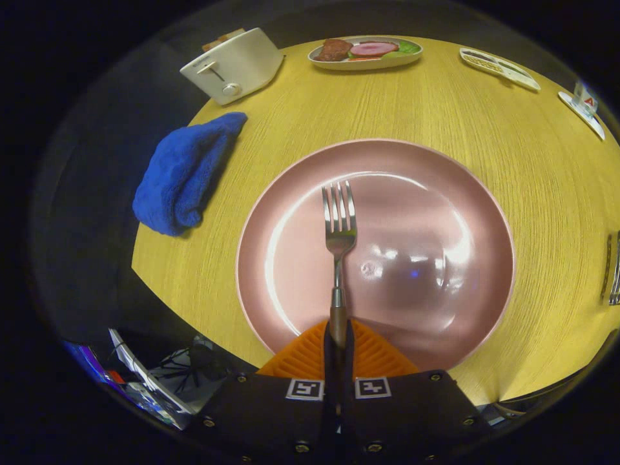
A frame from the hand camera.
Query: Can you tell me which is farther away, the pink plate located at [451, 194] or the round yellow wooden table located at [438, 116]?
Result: round yellow wooden table
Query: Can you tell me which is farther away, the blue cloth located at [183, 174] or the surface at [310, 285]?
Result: blue cloth located at [183, 174]
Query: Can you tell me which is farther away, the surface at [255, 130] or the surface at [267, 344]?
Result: surface at [255, 130]
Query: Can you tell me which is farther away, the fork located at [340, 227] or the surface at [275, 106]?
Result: surface at [275, 106]
